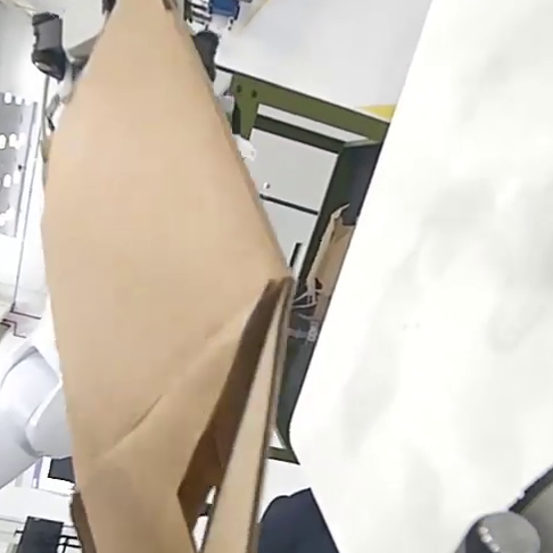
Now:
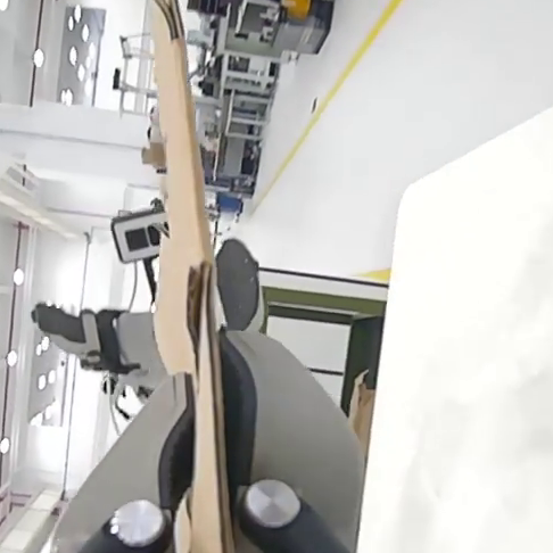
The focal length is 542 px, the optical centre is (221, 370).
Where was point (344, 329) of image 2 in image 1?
[330, 157]
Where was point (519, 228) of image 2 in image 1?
out of view
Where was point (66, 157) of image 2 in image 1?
out of view
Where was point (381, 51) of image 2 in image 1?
out of view
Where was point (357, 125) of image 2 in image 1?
out of view
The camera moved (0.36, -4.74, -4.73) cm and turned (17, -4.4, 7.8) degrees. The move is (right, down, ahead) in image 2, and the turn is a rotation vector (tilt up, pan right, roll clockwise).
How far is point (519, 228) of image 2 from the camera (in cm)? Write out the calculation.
Match in image 1: out of view, so can't triangulate
Estimated depth: about 45.2 cm
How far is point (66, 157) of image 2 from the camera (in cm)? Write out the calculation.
Match in image 1: out of view, so can't triangulate
Estimated depth: about 595.2 cm
